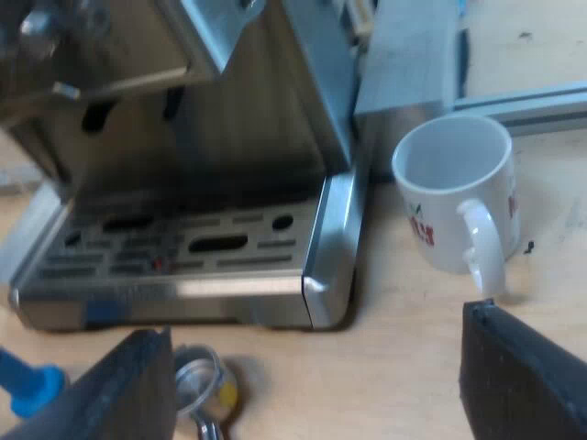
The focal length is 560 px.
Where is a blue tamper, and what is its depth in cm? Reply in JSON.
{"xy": [27, 385], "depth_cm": 46.7}
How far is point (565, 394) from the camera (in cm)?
7.5
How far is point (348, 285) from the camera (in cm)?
43.3
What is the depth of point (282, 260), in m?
0.427
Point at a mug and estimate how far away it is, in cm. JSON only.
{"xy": [455, 192], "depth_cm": 36.8}
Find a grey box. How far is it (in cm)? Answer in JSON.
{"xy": [403, 63], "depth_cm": 51.3}
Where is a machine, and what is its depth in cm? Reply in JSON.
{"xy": [211, 137], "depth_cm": 48.1}
